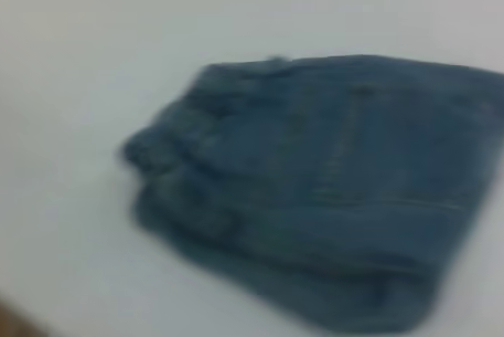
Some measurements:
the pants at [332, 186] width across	10 inches.
